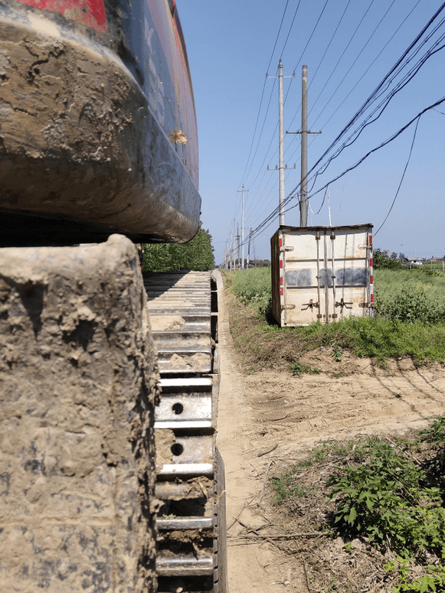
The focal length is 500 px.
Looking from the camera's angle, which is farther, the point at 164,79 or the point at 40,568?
the point at 164,79

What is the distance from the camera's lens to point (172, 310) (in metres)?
3.27

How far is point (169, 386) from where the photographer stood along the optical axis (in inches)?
96.9

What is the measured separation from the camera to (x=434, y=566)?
3.88 m

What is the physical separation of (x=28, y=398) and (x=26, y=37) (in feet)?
3.42

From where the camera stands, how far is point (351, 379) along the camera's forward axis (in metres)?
9.07

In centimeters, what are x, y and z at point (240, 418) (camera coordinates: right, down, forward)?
(27, 189, 773)

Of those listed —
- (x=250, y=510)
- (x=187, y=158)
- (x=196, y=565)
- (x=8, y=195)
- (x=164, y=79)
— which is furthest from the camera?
(x=250, y=510)

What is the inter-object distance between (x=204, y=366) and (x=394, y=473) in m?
3.11

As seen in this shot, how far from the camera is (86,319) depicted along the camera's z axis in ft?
3.82

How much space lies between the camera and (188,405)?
2485mm

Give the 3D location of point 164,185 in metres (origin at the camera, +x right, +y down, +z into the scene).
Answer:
(-0.31, -0.60, 2.70)

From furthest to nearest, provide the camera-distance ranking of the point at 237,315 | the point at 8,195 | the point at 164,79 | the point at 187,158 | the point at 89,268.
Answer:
the point at 237,315, the point at 187,158, the point at 164,79, the point at 8,195, the point at 89,268

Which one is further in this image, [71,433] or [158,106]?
[158,106]

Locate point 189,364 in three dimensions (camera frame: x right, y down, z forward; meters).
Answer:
(-0.17, 0.36, 2.66)

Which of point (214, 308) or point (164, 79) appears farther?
point (214, 308)

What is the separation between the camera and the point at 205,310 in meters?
3.25

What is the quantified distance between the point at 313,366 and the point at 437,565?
5940 mm

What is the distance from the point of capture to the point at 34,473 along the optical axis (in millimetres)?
1227

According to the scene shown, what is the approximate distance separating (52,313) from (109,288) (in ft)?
0.51

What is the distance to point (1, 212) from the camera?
6.45 feet

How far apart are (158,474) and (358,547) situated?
2732 millimetres

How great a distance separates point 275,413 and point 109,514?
22.3ft
